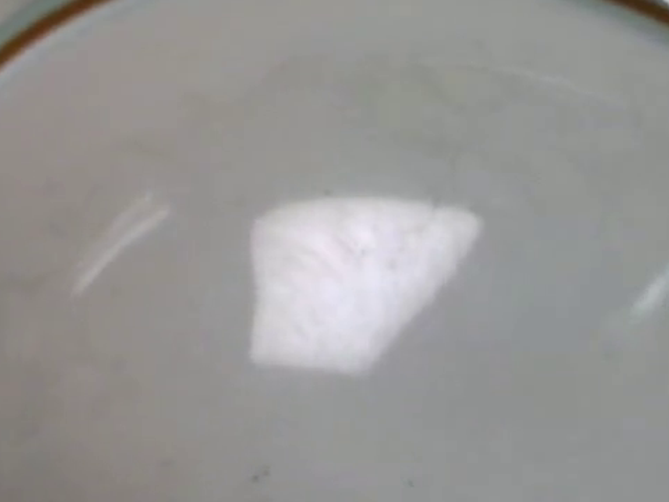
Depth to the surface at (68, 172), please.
12 cm

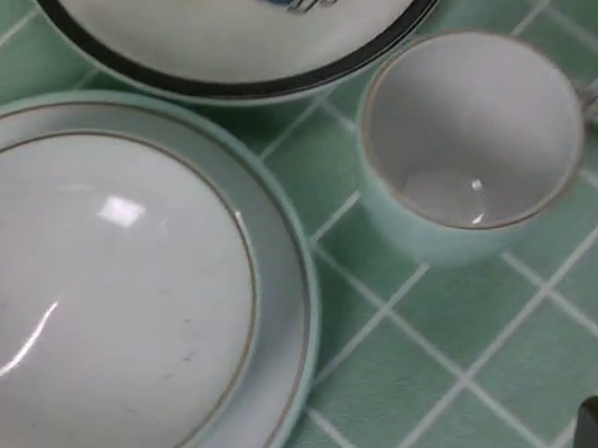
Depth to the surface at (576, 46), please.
43 cm

